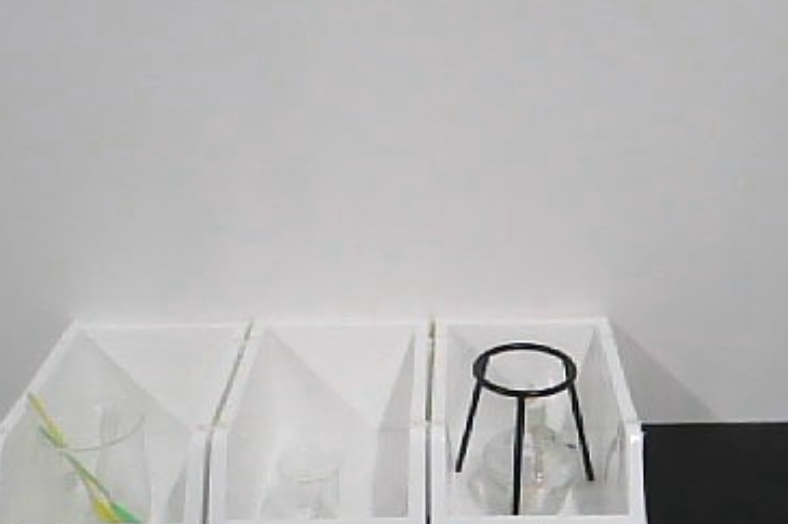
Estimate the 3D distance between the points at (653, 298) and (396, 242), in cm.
23.1
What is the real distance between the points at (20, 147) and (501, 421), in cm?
47.1
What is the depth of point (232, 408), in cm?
80.5
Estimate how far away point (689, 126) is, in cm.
87.4
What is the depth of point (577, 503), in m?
0.875
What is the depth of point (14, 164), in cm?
87.6
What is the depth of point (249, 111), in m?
0.854
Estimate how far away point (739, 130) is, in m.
0.874
